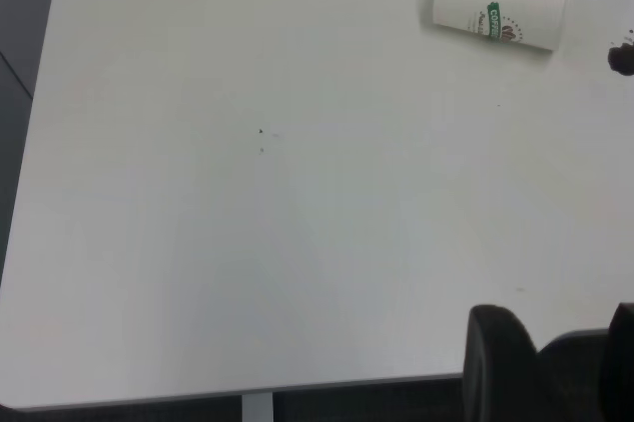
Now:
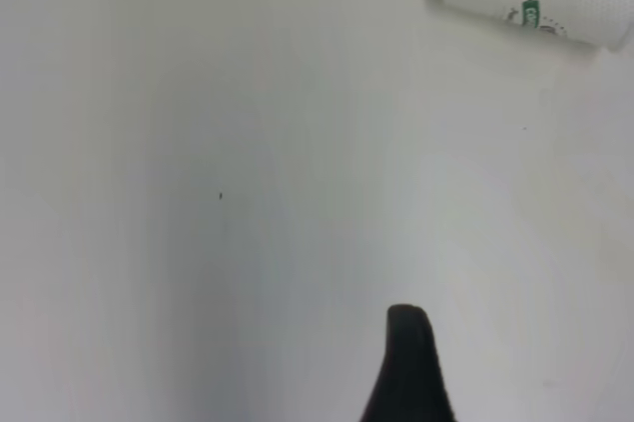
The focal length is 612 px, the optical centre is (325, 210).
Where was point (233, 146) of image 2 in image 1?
[279, 99]
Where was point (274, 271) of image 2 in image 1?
[299, 185]
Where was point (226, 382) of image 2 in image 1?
[246, 265]
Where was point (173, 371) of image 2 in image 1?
[202, 252]
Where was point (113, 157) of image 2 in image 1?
[186, 99]
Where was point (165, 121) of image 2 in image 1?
[230, 80]
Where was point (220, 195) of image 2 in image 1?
[263, 130]
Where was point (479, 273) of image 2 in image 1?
[468, 201]
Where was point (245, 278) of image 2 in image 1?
[274, 188]
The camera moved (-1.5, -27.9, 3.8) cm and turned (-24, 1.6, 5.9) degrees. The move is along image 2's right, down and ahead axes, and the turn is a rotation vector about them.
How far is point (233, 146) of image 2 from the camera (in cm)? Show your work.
Same point in image 1: (279, 99)
Lens distortion: small
With the camera's turn undone = (279, 99) rotated by (24, -1.6, -5.9) degrees = (223, -200)
Shift in y = -200 - 146 = -346 px
Pixels from centre = -200 - 210 = -410 px
Depth = (focal length · move down - pixels from centre · move ahead) / shift = (612 · (-27.9) - (-410) · 3.8) / (-346) = (-17074.8 - (-1558)) / (-346) = -15516.8 / (-346) = 44.8 cm
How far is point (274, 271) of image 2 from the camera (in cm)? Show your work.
Same point in image 1: (299, 185)
Lens distortion: small
With the camera's turn undone = (299, 185) rotated by (24, -1.6, -5.9) degrees = (261, -88)
Shift in y = -88 - 271 = -359 px
Pixels from centre = -88 - 210 = -298 px
Depth = (focal length · move down - pixels from centre · move ahead) / shift = (612 · (-27.9) - (-298) · 3.8) / (-359) = (-17074.8 - (-1132.4)) / (-359) = -15942.4 / (-359) = 44.4 cm
